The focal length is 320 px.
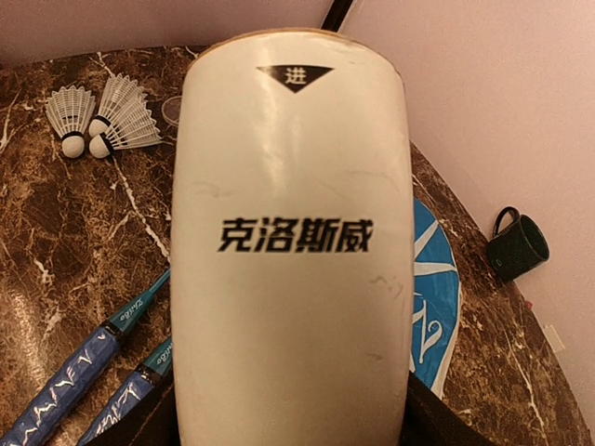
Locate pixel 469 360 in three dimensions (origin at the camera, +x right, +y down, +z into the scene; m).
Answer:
(0.232, 0.175, 0.336)

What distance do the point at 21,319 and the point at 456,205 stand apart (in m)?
0.63

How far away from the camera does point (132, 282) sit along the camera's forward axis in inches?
10.05

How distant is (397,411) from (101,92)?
47.9cm

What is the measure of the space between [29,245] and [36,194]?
0.06m

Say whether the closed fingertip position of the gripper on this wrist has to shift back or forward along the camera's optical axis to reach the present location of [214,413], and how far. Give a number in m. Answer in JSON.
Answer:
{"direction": "back", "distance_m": 0.041}

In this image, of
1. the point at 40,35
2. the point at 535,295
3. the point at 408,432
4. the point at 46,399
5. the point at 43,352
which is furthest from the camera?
the point at 535,295

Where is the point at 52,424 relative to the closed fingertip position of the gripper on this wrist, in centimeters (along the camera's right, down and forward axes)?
(-16.7, 9.0, 5.7)

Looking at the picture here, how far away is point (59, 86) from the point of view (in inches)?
13.62

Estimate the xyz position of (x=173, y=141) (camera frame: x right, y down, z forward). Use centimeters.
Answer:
(-14.1, -10.1, 36.4)

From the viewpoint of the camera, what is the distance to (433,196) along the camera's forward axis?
50.3 centimetres

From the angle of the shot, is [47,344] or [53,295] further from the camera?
[53,295]

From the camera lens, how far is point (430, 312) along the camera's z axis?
33.1 cm

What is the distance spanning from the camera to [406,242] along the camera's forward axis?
6.2 centimetres

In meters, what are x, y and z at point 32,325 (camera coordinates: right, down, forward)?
(-0.214, 0.085, 0.196)

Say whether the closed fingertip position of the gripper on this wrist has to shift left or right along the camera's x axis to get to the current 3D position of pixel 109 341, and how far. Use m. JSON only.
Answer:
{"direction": "left", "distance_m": 0.133}

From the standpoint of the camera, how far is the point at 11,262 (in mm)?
213

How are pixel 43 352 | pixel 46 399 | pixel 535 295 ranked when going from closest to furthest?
pixel 46 399, pixel 43 352, pixel 535 295

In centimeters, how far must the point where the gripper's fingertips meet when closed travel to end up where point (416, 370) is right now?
24.6

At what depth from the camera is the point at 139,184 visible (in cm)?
31.4

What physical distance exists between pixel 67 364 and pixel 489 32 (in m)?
0.73

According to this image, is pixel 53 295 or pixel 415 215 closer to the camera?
pixel 53 295

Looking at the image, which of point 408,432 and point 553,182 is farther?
point 553,182

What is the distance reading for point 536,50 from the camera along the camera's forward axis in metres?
0.36

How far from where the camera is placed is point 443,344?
30.2cm

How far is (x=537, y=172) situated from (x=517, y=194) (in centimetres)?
5.7

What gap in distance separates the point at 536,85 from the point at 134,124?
59.9 cm
